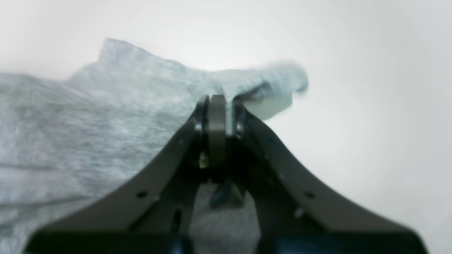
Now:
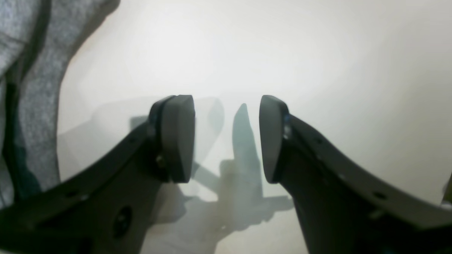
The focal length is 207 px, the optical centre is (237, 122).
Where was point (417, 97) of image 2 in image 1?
out of view
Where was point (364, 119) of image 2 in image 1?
out of view
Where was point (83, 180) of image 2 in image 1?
on the gripper
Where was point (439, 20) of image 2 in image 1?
out of view
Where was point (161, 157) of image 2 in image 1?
on the gripper
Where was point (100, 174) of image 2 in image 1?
on the gripper
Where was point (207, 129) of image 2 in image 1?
out of view
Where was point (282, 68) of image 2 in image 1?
out of view
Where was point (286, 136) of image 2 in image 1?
on the gripper
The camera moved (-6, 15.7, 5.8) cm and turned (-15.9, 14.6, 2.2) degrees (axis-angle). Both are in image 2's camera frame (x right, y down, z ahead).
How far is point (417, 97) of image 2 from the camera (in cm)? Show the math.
Same point in image 1: out of view, so can't triangulate
Depth: about 19.2 cm
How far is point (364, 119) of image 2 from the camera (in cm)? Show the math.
Same point in image 1: out of view, so can't triangulate
Depth: about 17.6 cm
